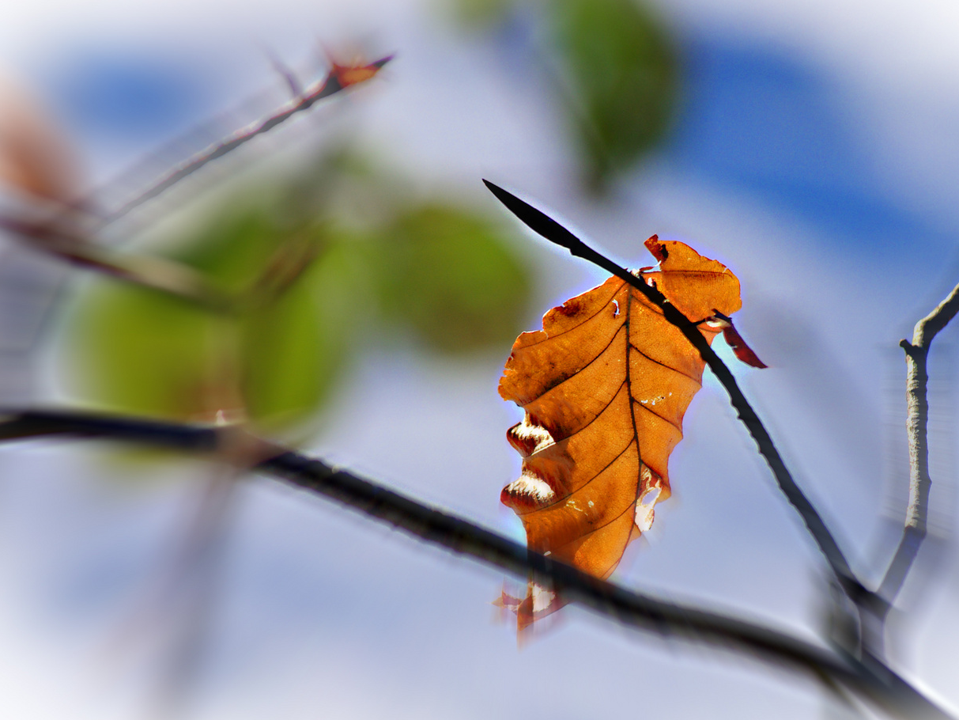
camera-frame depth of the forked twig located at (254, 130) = 12.2 cm
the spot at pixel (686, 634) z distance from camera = 9.1 cm
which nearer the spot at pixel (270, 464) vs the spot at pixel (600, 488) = The spot at pixel (270, 464)
